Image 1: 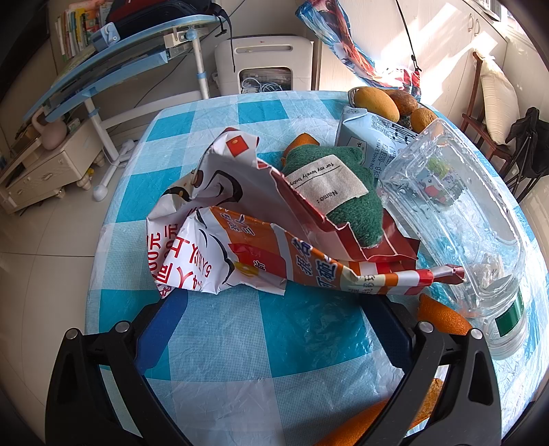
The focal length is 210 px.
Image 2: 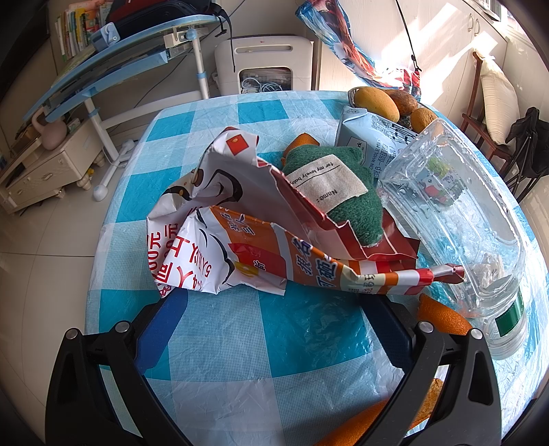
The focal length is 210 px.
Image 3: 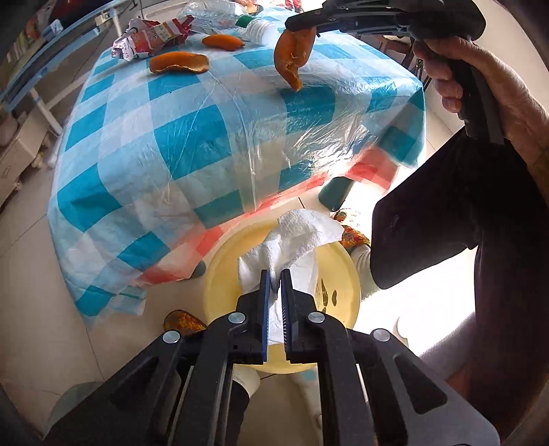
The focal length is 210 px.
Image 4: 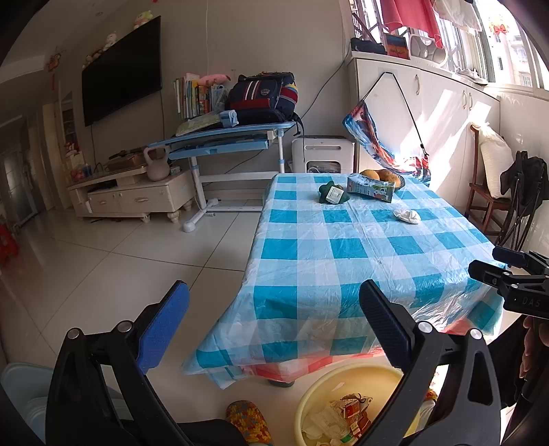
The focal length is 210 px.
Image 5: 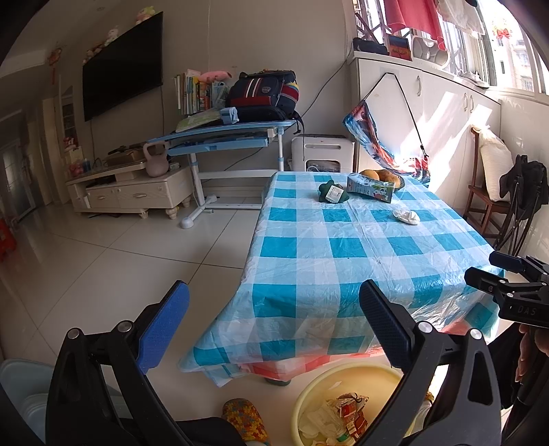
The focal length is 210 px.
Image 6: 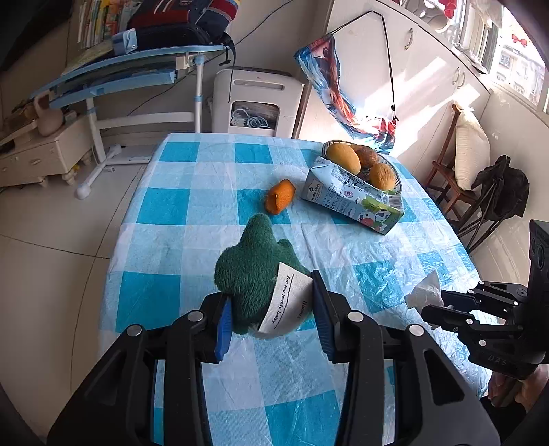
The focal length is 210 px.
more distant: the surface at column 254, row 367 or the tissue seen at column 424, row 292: the tissue seen at column 424, row 292
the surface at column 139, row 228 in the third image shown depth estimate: 191 millimeters
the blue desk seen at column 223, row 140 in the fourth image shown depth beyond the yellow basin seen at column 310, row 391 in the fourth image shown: 747 millimeters
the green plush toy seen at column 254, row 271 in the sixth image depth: 101 millimeters
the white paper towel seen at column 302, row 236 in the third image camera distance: 138 millimeters
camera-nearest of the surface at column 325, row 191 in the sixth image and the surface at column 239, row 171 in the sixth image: the surface at column 325, row 191 in the sixth image
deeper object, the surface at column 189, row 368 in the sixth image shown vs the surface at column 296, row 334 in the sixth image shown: the surface at column 296, row 334 in the sixth image shown
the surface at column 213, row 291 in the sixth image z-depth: 162 millimeters
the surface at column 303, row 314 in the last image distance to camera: 102 millimeters
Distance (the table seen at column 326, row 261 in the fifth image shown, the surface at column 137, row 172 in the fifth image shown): 1554 millimeters
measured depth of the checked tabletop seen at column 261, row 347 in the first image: 96 millimeters
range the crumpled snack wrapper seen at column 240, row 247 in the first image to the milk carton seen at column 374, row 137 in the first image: 120 millimeters
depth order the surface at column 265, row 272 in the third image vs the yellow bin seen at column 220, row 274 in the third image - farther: the yellow bin seen at column 220, row 274 in the third image
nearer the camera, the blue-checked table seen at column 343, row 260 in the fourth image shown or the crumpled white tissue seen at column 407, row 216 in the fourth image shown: the blue-checked table
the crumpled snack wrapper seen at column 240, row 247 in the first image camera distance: 97 millimeters
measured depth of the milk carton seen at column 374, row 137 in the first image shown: 132 millimeters
